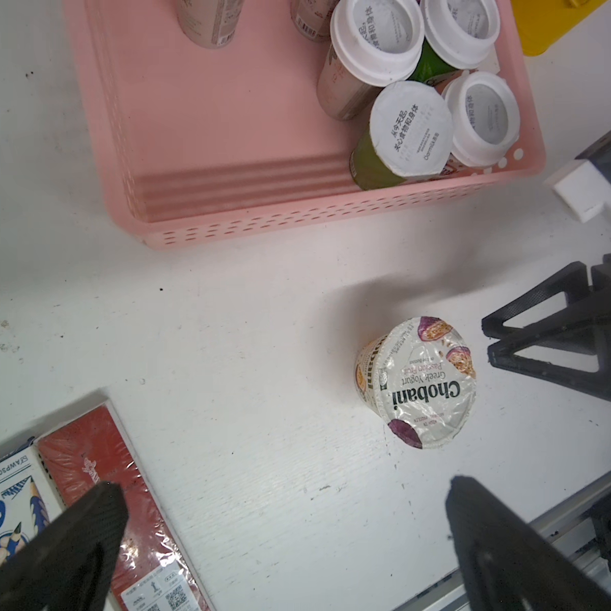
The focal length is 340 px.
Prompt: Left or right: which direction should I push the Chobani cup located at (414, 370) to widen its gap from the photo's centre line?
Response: Right

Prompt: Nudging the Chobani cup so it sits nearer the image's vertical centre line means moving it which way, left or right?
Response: Left

